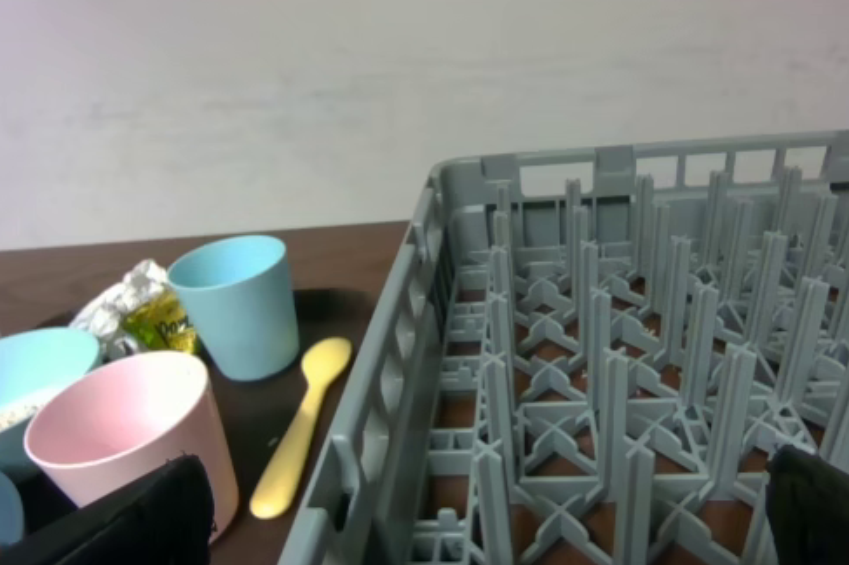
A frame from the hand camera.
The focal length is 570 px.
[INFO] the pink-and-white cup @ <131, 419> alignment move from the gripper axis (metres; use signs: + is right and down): [-0.18, 0.11]
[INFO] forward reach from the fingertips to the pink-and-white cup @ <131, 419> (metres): 0.17
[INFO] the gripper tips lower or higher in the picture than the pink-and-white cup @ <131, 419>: lower
